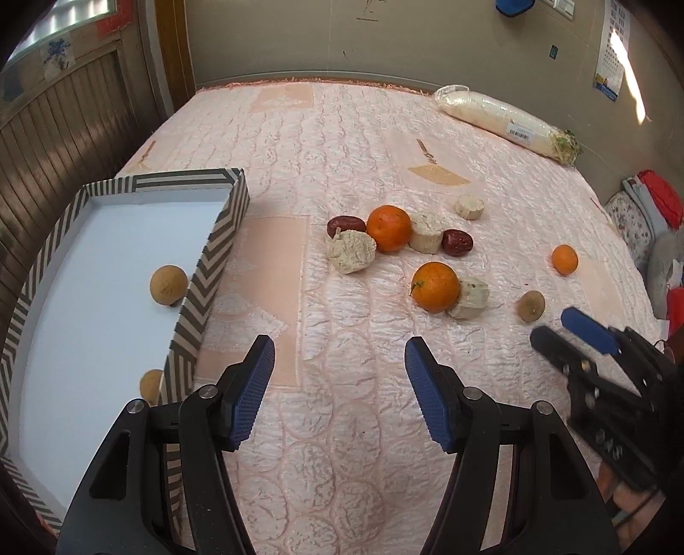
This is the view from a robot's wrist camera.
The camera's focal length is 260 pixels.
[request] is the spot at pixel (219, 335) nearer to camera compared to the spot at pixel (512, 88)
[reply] yes
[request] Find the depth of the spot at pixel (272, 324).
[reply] ~6.3 inches
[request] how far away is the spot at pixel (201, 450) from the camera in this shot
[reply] ~2.0 inches
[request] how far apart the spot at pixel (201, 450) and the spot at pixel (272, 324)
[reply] ~4.4 inches
